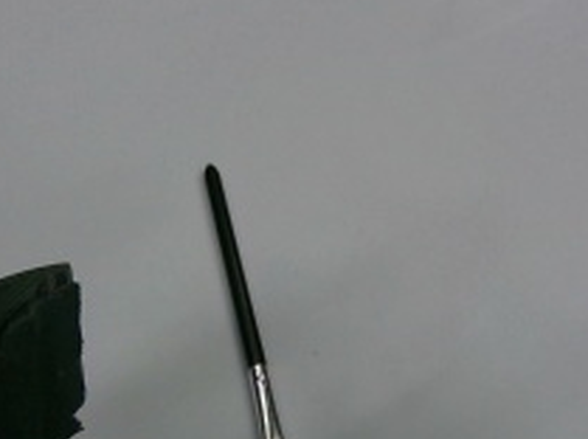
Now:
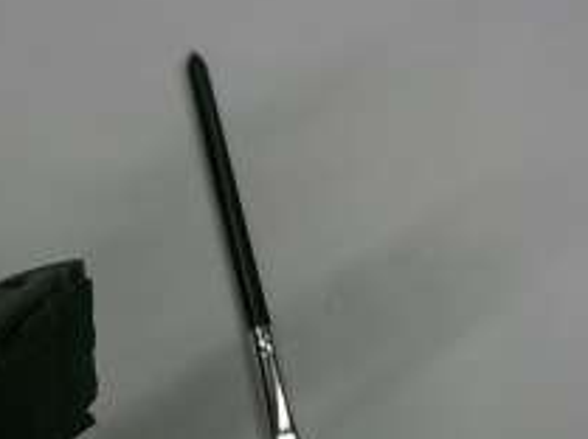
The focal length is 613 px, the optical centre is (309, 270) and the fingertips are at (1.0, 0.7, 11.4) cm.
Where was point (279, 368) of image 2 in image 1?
[274, 400]
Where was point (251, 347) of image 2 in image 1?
[250, 383]
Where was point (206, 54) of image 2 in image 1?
[218, 165]
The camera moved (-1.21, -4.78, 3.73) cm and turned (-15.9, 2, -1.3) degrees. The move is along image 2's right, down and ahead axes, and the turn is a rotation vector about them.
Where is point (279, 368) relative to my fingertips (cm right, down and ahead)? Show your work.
Same point in image 1: (274, 400)
Lens distortion: small
Without the rotation = (274, 400) rotated by (15.9, -2, 1.3) degrees = (252, 227)
Shift in y = 227 − 368 = -141 px
Pixels from centre = 227 − 270 = -43 px
Depth = (focal length × move down − pixels from centre × move ahead) / shift = (613 × (-4.78) − (-43) × 3.73) / (-141) = (-2930.14 − (-160.39)) / (-141) = -2769.75 / (-141) = 19.6 cm
Right of the camera = (x − centre x) × depth / focal length = (279 − 309) × 19.6 / 613 = -1.0 cm
Down from the camera = (y − centre y) × depth / focal length = (368 − 270) × 19.6 / 613 = 3.1 cm
Offset = (right, down, depth) − fingertips = (-1.0, 3.1, 19.6) − (1.0, 0.7, 11.4) = (-2.0, 2.4, 8.2) cm
Between the fingers? no
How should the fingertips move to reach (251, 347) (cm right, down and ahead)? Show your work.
Same point in image 1: (250, 383)
Lens distortion: small
Without the rotation = (250, 383) rotated by (15.9, -2, 1.3) degrees = (228, 210)
Shift in y = 210 − 347 = -137 px
Pixels from centre = 210 − 270 = -60 px
Depth = (focal length × move down − pixels from centre × move ahead) / shift = (613 × (-4.78) − (-60) × 3.73) / (-137) = (-2930.14 − (-223.8)) / (-137) = -2706.34 / (-137) = 19.8 cm
Right of the camera = (x − centre x) × depth / focal length = (251 − 309) × 19.8 / 613 = -1.9 cm
Down from the camera = (y − centre y) × depth / focal length = (347 − 270) × 19.8 / 613 = 2.5 cm
Offset = (right, down, depth) − fingertips = (-1.9, 2.5, 19.8) − (1.0, 0.7, 11.4) = (-2.9, 1.8, 8.4) cm
Between the fingers? no
